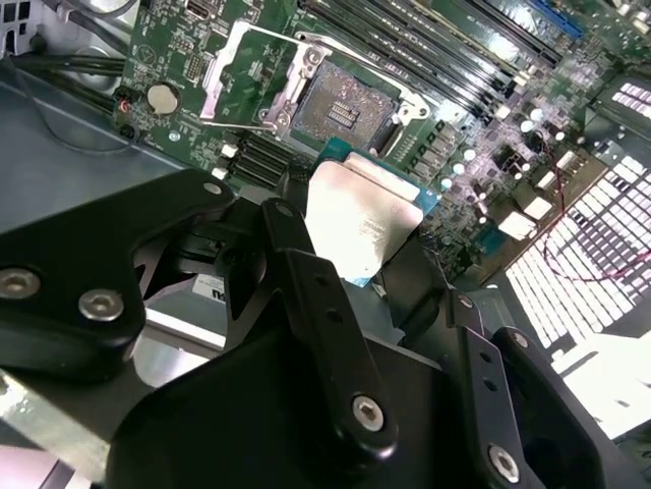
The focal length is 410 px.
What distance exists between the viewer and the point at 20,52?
0.864 ft

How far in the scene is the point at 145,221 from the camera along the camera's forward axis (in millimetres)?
82

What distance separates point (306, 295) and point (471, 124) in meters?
0.25

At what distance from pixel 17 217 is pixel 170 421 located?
20.2cm

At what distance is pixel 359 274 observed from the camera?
16.3cm

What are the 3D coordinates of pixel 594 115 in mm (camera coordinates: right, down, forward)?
(187, -88, 276)

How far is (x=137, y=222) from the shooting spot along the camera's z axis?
80mm

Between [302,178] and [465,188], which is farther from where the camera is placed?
[465,188]

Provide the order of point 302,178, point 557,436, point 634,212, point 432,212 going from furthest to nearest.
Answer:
point 432,212
point 634,212
point 302,178
point 557,436

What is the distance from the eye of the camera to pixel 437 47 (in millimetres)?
252

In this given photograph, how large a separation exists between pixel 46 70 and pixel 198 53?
0.381ft

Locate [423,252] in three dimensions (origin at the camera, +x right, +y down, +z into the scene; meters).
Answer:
(0.034, 0.003, 0.139)

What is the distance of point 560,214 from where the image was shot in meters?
0.28

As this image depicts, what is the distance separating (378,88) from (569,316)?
187 millimetres

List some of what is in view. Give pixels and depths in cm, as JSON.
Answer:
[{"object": "cpu cover", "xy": [219, 86], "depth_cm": 22.5}]

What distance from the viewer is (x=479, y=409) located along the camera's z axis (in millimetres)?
74

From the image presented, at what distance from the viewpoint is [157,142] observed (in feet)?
0.97

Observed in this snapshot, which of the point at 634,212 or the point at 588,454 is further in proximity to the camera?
the point at 634,212
